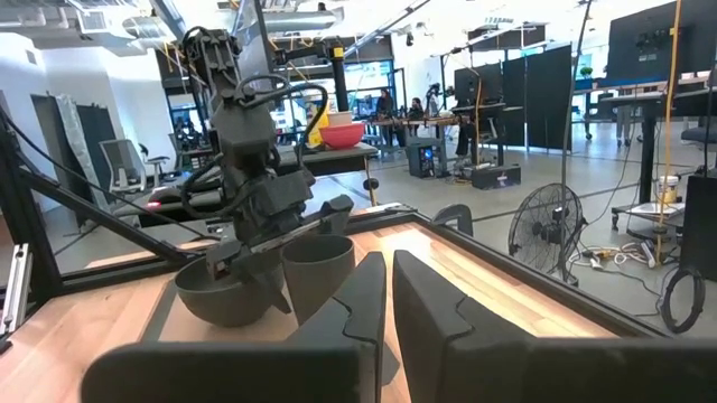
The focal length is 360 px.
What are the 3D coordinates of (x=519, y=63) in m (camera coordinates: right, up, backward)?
(2.089, 1.787, -4.594)

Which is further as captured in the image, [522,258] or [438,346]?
[522,258]

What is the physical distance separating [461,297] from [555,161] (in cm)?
556.2

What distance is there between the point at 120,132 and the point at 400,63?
4.249 m

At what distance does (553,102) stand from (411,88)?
2115mm

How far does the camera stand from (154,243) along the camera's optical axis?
2.311ft

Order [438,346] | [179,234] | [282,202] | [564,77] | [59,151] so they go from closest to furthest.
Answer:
[438,346], [282,202], [179,234], [59,151], [564,77]

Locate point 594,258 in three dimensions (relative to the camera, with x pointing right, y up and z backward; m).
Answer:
(1.537, -0.350, -2.315)

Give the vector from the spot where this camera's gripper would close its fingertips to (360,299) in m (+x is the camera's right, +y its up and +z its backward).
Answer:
(-0.010, -0.001, 0.036)

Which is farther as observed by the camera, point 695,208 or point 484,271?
point 695,208

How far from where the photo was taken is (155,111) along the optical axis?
533.4 cm

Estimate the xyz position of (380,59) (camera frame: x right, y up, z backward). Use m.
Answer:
(0.397, 2.258, -5.696)

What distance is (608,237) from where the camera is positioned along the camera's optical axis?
8.542ft

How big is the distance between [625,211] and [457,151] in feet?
8.436

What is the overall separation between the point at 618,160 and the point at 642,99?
2699 mm

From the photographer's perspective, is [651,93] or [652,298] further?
[651,93]

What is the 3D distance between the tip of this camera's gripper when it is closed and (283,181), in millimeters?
293

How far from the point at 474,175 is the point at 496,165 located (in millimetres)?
468

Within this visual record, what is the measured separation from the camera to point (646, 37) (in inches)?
86.68

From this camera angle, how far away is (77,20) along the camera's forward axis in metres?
4.485

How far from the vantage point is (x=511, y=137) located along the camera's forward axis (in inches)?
189.86

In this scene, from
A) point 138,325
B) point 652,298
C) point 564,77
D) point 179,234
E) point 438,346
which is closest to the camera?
point 438,346

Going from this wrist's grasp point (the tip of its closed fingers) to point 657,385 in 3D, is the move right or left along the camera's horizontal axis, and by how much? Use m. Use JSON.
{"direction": "right", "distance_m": 0.020}

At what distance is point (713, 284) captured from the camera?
1.810 metres

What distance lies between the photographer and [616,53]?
250.0cm

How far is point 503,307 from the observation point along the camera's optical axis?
46.1cm

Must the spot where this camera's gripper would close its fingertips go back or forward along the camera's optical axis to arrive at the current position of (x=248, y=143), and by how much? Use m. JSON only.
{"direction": "forward", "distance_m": 0.271}
